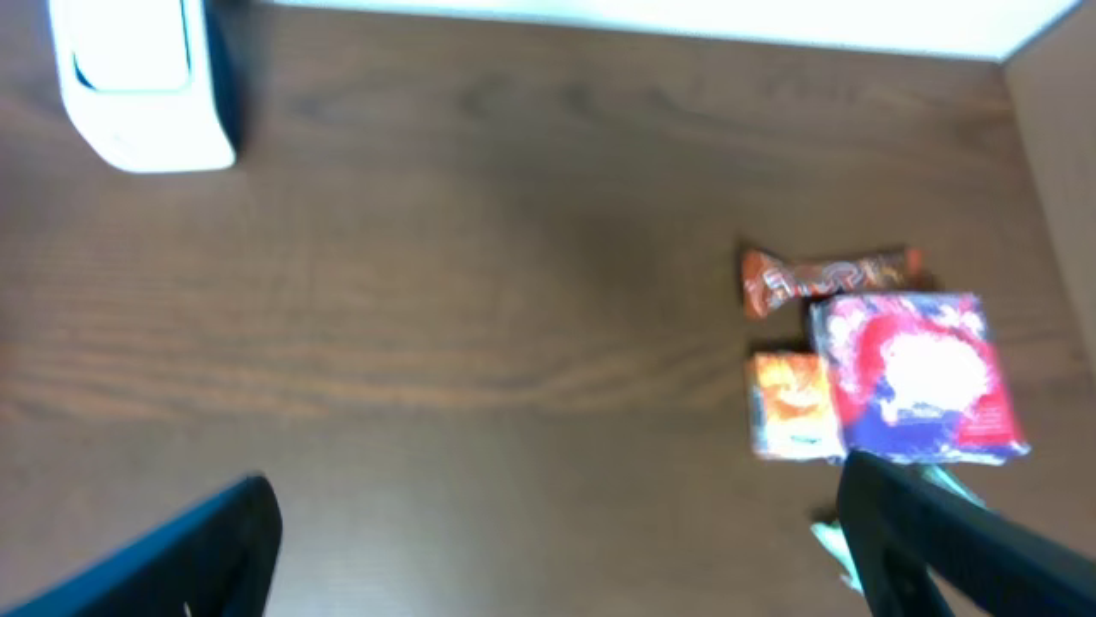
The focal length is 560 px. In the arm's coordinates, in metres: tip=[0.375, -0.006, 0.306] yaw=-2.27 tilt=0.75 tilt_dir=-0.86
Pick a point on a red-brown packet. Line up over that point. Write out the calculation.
Red-brown packet: pixel (778, 281)
Spot straight below the gripper: (477, 491)
Gap right in the picture ~ 0.222 m
Gap up in the picture ~ 0.154 m
Picture right, in the arm's axes = (cos(yaw), sin(yaw)) = (cos(-2.27), sin(-2.27)) = (-0.644, -0.765)
Picture up, in the arm's axes = (-sin(yaw), cos(yaw)) = (0.765, -0.644)
Move = gap right * picture right + gap up * picture up = 0.222 * (-0.644, -0.765) + 0.154 * (0.765, -0.644) = (-0.025, -0.269) m
New position = tip + move = (0.375, -0.006) + (-0.025, -0.269) = (0.350, -0.275) m
Distance to move = sqrt((-0.025)**2 + (-0.269)**2) = 0.270 m
Already lined up (within 0.02 m)? 0.270 >= 0.02, so no
